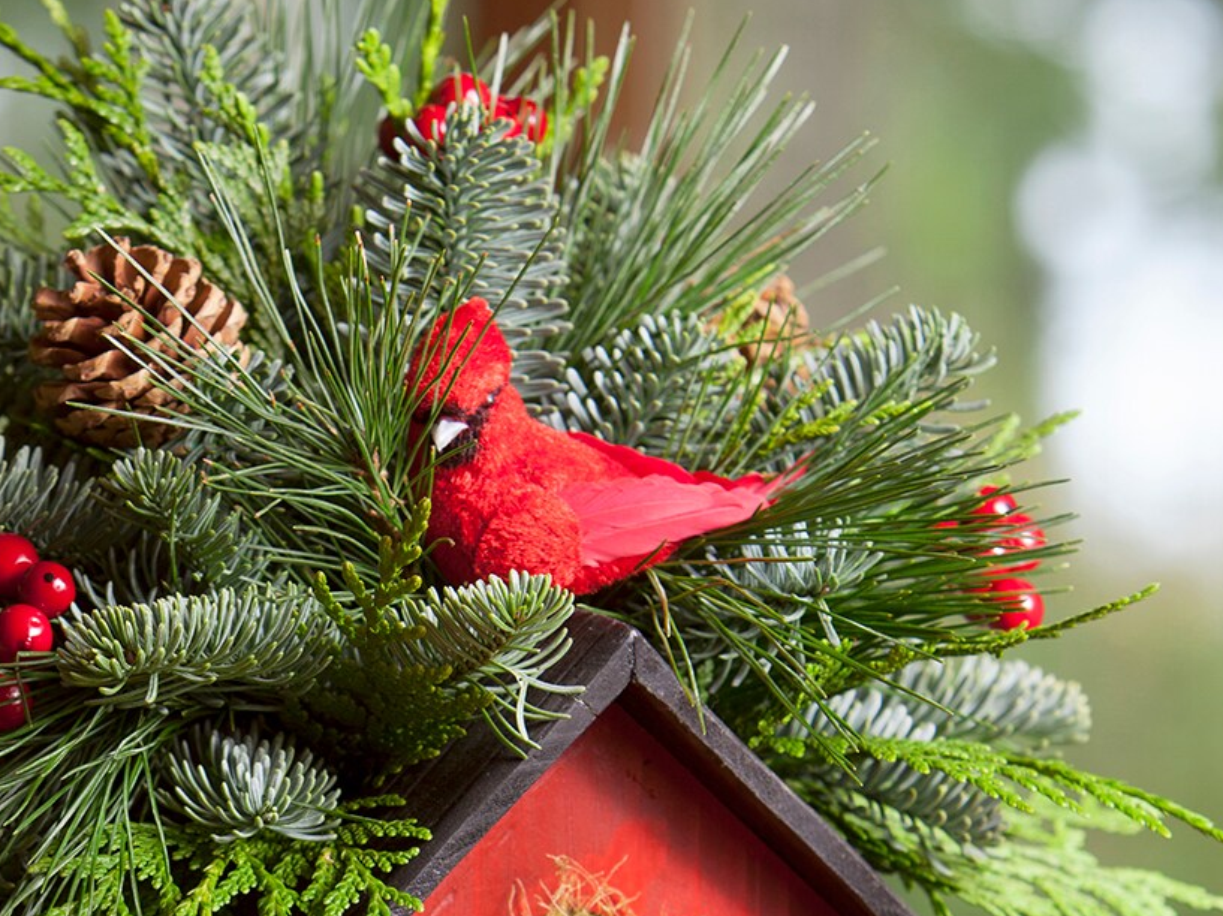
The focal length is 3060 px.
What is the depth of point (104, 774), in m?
0.61
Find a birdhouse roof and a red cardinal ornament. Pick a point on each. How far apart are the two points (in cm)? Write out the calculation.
Birdhouse roof: pixel (475, 801), depth ≈ 60.9 cm
Red cardinal ornament: pixel (548, 475), depth ≈ 62.7 cm
Offset across the image ≈ 6.8 cm
Depth offset = 62.7 - 60.9 = 1.8 cm
Distance = √(offset across the image² + depth offset²) = √(6.8² + 1.8²) = 7.0 cm
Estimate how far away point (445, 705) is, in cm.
60.3
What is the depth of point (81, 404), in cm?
61.9
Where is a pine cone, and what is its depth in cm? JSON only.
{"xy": [114, 334], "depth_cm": 61.2}
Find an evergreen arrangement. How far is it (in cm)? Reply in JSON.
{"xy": [273, 524], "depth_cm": 63.9}
